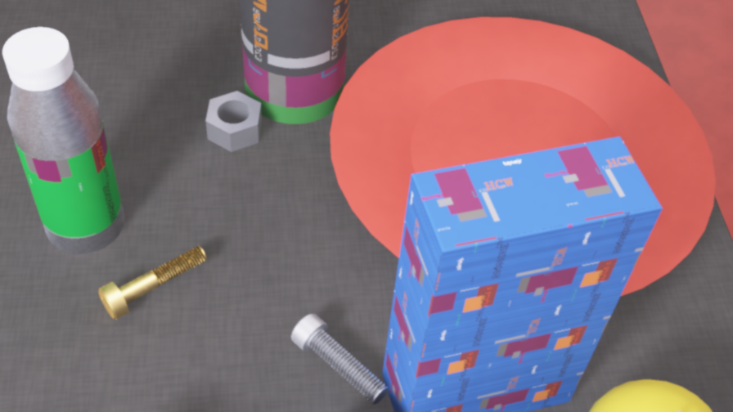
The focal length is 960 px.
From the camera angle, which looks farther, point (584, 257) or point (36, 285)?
point (36, 285)

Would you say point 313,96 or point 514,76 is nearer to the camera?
point 313,96

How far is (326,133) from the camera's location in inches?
24.19

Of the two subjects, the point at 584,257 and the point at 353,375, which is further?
the point at 353,375

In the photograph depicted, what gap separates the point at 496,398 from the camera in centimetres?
47.5

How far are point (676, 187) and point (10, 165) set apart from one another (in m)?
0.406

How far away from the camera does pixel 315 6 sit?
54.6 cm

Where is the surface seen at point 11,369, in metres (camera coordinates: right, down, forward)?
(-0.184, 0.085, 0.499)

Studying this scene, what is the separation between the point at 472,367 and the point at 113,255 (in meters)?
0.225

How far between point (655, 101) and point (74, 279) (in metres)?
0.382

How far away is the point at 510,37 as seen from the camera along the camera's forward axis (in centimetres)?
66.3

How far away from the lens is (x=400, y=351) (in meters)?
0.456

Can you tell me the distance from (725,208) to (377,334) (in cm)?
107.6

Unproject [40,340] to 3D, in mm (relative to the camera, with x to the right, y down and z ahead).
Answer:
(-173, 71, 510)

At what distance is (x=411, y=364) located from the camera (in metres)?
0.438

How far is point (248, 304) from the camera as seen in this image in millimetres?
532

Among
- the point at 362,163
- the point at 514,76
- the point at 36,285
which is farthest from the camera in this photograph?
the point at 514,76

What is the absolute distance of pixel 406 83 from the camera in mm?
632

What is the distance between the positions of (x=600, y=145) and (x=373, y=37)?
1.013ft

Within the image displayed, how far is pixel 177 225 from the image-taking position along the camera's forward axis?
563 millimetres

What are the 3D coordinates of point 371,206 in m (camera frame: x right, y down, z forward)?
(0.003, 0.000, 0.563)

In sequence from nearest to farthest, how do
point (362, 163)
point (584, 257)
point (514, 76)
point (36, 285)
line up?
point (584, 257) → point (36, 285) → point (362, 163) → point (514, 76)

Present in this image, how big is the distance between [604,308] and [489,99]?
23.8cm
